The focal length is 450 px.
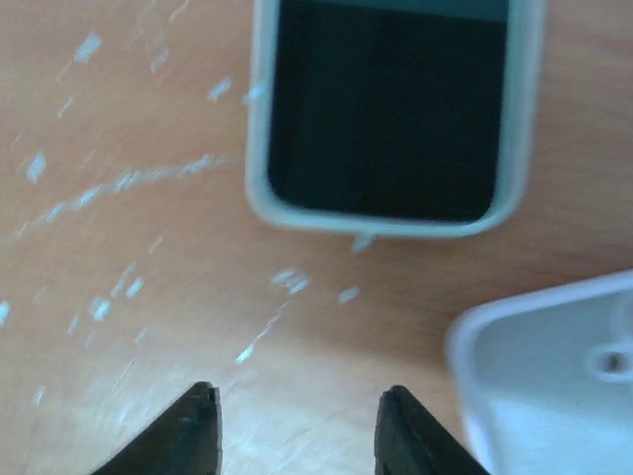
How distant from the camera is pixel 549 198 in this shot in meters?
0.136

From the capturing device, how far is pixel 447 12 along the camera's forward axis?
128mm

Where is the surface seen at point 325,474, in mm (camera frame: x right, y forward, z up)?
(3, 145, -77)

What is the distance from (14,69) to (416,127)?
14.5cm

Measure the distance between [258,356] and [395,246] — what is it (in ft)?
0.187

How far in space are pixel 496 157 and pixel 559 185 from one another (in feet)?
0.081

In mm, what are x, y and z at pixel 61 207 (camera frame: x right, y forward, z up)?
(-91, 157, 11)

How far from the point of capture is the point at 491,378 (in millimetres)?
135

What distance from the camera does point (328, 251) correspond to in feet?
0.475

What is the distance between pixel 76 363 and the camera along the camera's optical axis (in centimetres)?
15.6

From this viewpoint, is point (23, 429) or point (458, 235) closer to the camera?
point (458, 235)

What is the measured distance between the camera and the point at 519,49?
0.125m

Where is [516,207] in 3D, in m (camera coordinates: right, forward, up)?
(0.060, 0.137, 0.009)

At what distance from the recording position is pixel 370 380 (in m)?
0.143

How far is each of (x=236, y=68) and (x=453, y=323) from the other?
10.7 cm

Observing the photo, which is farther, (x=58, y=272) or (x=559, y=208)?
(x=58, y=272)

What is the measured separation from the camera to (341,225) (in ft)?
0.436

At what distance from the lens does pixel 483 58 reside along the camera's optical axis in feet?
0.416

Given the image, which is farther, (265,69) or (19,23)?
(19,23)

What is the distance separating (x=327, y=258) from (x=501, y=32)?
80 mm

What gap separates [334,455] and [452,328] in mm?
56
